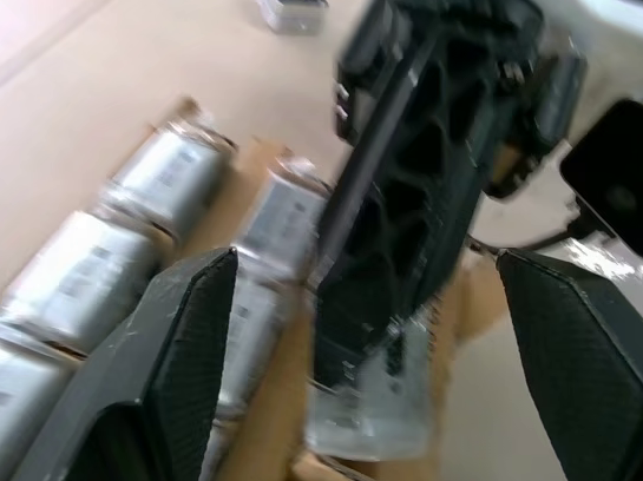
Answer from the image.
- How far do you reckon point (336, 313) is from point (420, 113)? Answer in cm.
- approx. 4.2 centimetres
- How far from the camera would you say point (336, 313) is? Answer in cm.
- approx. 8.6 centimetres
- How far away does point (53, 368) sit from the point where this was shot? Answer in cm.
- approx. 12.7 centimetres
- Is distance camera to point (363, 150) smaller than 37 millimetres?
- no
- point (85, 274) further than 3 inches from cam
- yes
